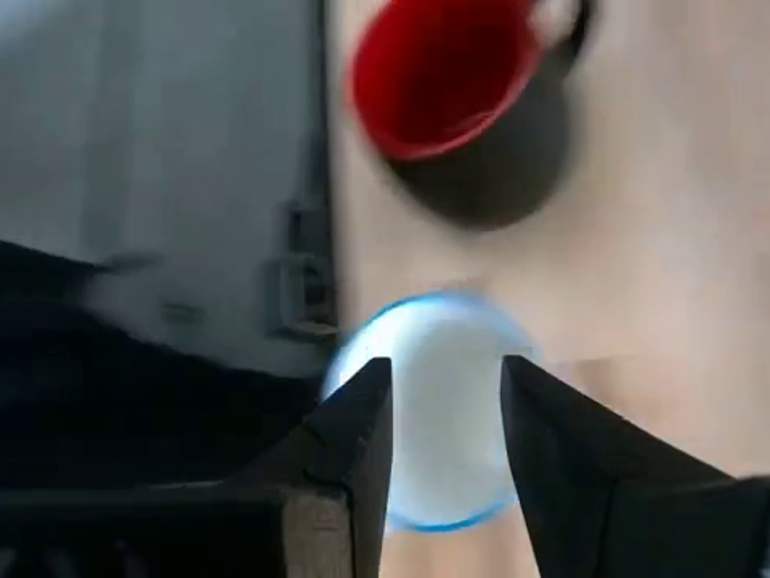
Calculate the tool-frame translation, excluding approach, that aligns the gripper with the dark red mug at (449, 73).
Right 1.4 centimeters, then up 6.7 centimeters.
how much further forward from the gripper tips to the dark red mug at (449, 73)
20.6 centimeters.
